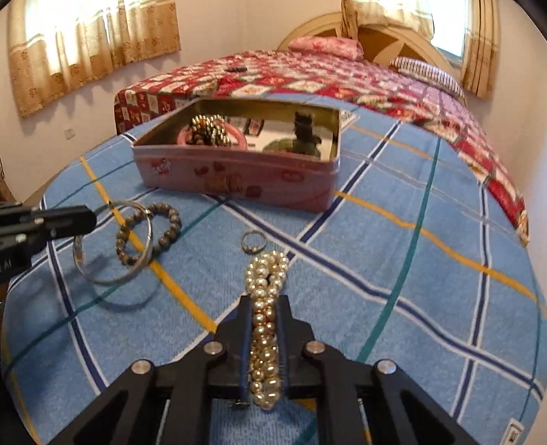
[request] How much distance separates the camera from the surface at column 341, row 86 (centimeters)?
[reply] 52.4 cm.
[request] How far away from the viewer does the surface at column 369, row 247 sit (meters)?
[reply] 0.163 m.
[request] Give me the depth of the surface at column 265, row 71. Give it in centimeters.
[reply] 71.1 cm.
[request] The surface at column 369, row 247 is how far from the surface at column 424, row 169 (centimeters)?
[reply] 16.6 cm.
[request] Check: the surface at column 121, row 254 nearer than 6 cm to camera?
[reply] No.
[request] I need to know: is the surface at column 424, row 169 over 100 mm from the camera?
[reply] Yes.
